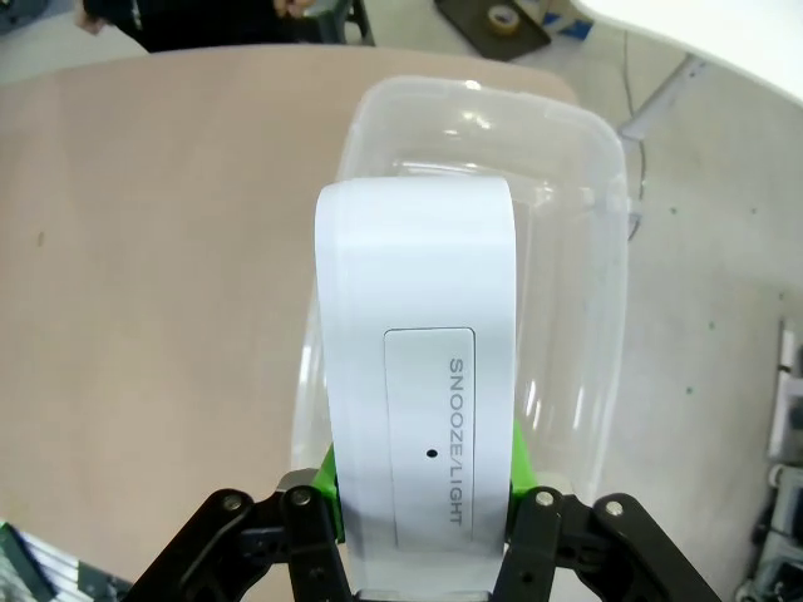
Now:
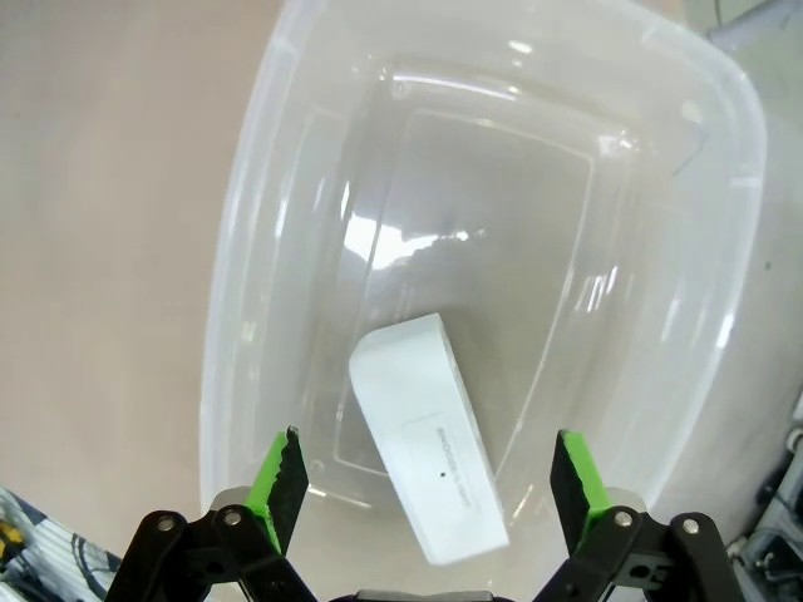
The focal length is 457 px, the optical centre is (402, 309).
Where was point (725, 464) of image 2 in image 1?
[713, 515]
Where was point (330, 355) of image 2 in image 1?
hidden
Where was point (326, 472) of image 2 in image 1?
hidden
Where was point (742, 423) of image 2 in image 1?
[719, 472]
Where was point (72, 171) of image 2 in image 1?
[156, 230]
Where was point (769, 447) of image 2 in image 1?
[752, 489]
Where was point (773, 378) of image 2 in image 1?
[740, 424]
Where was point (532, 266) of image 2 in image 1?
hidden
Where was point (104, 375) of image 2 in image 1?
[173, 394]
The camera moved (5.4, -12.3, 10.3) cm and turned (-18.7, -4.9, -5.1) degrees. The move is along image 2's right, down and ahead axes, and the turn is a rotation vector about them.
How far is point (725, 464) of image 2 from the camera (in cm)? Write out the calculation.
In image 1: (713, 515)
Lens distortion: too large to triangulate
Depth by eye ~ 123.0 cm
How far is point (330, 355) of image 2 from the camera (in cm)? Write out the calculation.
In image 1: hidden, so can't triangulate
Depth by eye ~ 28.5 cm
